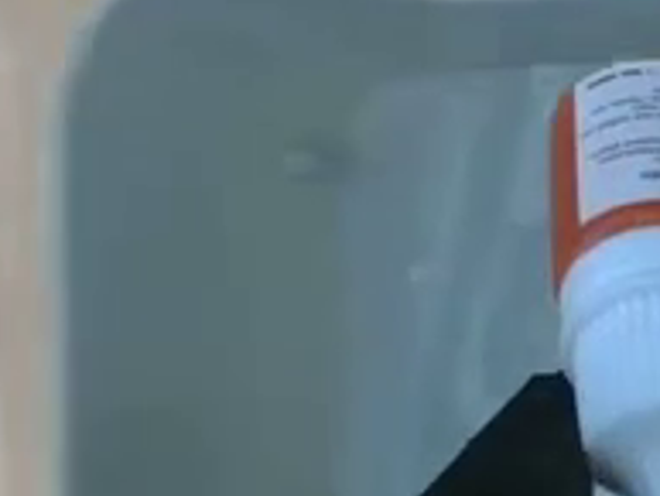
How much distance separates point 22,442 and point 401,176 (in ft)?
0.36

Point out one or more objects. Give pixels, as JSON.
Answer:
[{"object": "grey tray", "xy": [206, 261]}]

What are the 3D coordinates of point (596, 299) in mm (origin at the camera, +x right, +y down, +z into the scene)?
(23, 4, 93)

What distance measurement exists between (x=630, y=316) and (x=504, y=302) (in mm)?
133

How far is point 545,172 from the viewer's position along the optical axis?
0.710 feet

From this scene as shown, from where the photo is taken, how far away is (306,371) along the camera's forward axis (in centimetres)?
21.9

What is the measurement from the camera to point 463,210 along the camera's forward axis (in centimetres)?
22.4

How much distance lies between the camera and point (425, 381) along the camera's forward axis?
0.23 meters

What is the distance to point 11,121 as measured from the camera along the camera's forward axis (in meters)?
0.28

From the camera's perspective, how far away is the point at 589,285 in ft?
0.31

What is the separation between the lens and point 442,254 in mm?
226

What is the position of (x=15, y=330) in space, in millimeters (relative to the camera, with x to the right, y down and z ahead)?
(-70, 19, 273)

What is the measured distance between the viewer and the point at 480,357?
0.22 meters
